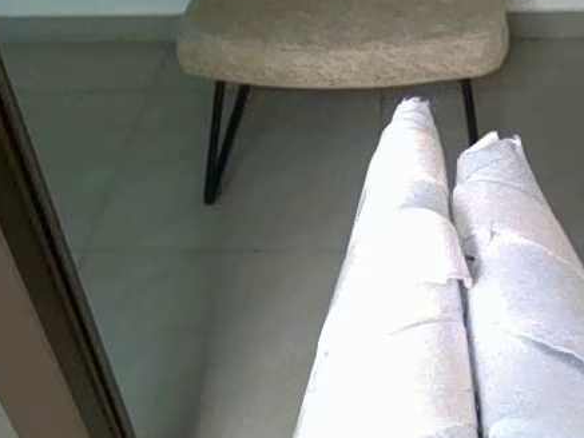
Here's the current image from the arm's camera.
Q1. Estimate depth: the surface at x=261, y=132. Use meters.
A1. 2.034 m

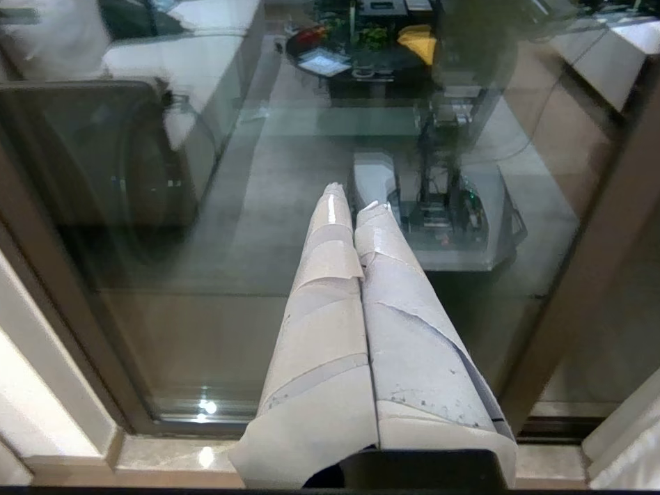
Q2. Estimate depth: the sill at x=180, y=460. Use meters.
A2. 1.138 m

